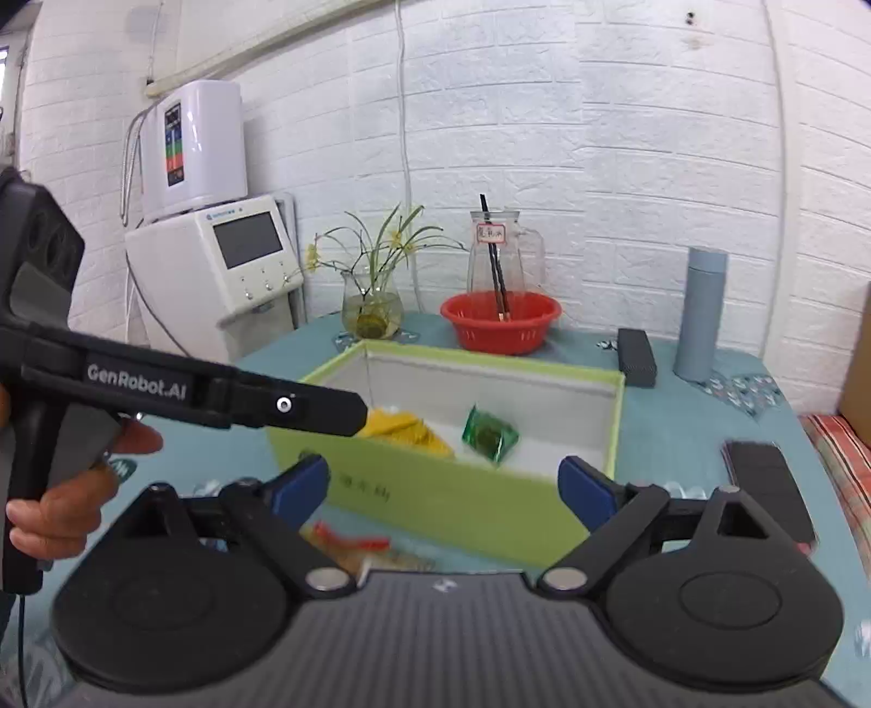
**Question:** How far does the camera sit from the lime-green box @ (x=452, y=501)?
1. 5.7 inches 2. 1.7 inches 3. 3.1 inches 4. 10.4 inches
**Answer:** 4

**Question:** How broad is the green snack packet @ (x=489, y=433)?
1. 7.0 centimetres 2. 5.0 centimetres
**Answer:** 2

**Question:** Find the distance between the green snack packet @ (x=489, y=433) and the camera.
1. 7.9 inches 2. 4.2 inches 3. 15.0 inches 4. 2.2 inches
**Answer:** 3

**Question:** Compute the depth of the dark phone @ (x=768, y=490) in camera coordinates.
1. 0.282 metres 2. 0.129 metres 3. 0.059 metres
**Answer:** 1

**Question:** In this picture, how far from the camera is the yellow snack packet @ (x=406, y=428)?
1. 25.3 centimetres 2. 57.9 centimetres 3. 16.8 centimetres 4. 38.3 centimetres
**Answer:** 4

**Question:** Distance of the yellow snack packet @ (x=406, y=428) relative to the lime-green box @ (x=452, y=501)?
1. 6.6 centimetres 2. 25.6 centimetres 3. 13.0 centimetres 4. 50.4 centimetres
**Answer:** 3

